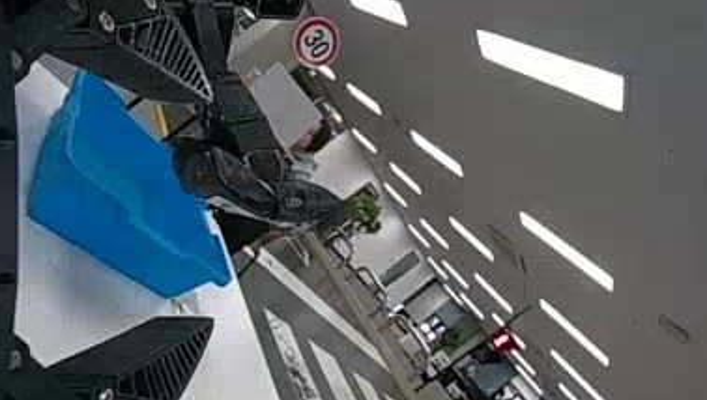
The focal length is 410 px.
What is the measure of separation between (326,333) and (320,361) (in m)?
0.975

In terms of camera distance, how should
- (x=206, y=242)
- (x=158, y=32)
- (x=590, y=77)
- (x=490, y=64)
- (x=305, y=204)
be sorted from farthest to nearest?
(x=490, y=64) > (x=590, y=77) > (x=206, y=242) > (x=305, y=204) > (x=158, y=32)

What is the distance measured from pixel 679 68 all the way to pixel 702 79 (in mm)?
116

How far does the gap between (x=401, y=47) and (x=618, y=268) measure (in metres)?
3.355

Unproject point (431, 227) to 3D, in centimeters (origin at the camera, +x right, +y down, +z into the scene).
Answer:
(144.9, 50.9, 756.0)

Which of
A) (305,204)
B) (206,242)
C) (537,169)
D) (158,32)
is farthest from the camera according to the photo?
(537,169)

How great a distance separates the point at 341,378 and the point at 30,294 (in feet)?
12.792

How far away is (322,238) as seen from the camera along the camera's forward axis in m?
7.638

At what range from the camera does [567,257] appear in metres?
4.436

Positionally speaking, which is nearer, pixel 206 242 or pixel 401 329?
pixel 206 242

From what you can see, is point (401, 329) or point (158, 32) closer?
point (158, 32)

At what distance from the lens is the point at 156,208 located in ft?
2.126

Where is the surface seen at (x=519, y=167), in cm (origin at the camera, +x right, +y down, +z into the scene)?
(174.0, -34.3, 424.5)

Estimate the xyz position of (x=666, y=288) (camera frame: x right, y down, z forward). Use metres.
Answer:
(2.595, 0.737, 3.290)

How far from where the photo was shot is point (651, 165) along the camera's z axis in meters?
2.618

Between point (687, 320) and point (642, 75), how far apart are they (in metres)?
2.311

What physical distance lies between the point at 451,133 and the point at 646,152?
2748mm

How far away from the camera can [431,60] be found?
4.476 metres

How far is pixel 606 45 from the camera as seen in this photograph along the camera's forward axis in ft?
7.773

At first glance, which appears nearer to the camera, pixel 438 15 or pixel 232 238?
pixel 232 238

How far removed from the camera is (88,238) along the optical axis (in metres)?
0.410

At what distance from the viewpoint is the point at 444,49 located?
4094 mm

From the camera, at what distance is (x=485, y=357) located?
7.503 meters
